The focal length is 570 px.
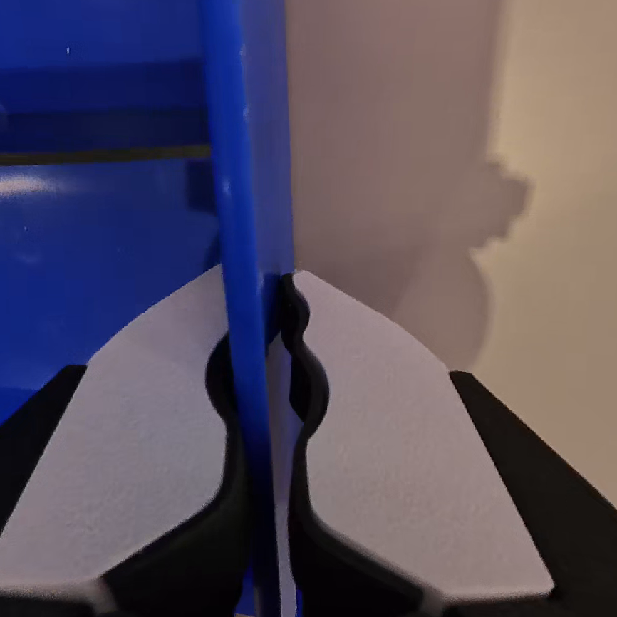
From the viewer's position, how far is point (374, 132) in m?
0.17

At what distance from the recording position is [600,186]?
0.16 metres

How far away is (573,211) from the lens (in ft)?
0.55

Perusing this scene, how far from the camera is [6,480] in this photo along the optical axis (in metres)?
0.07

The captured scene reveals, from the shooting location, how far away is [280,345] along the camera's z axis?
4.71 inches

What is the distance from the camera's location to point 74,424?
80mm

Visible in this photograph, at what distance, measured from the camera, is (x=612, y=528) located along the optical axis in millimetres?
72
